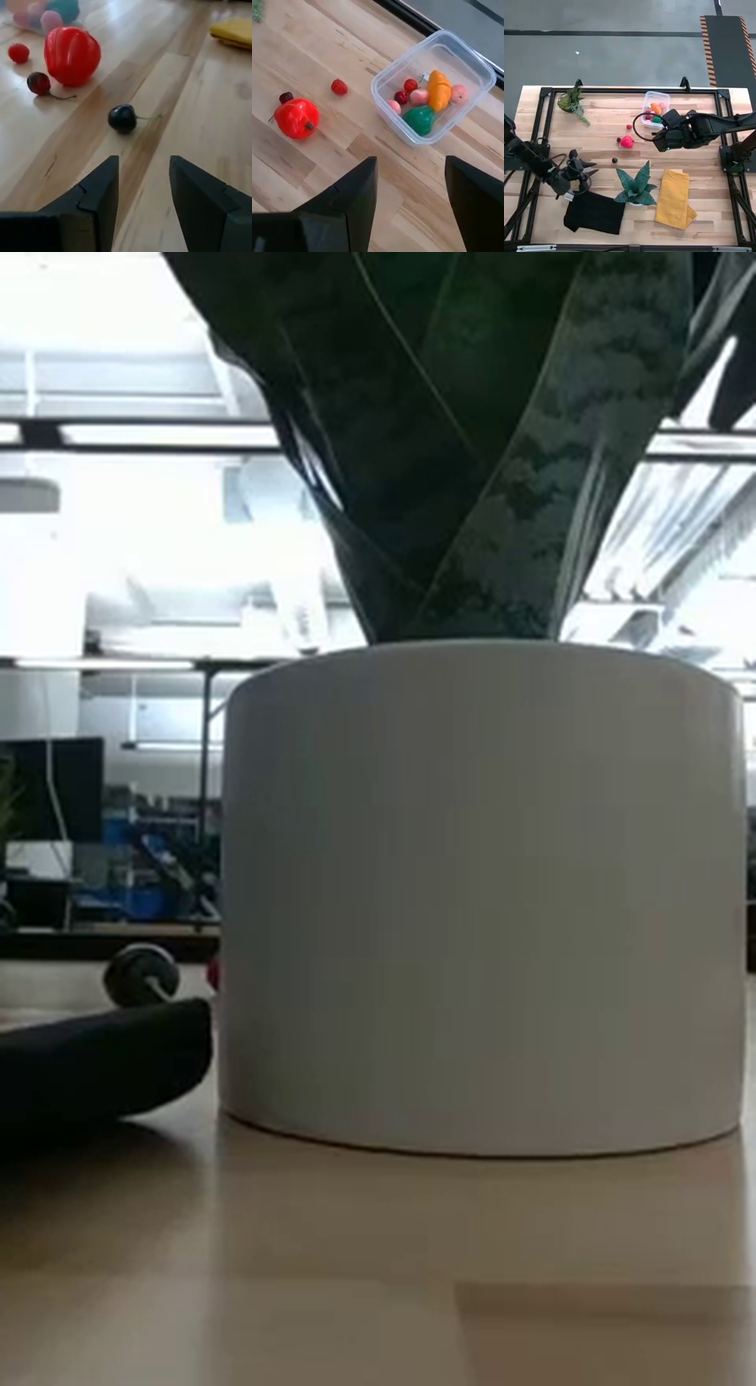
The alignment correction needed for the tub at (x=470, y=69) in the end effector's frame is 115 millimetres to the right and 13 millimetres up.
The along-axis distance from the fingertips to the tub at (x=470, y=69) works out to 285 millimetres.
